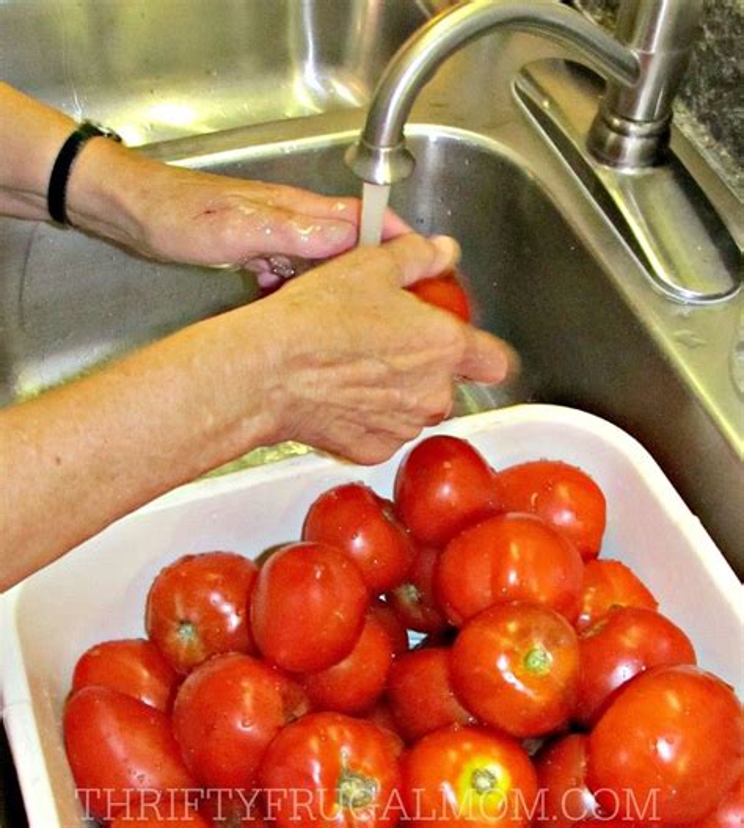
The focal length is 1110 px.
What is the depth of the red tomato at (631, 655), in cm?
65.5
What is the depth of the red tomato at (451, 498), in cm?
72.6
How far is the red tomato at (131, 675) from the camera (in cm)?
68.6
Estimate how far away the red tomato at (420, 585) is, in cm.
74.4
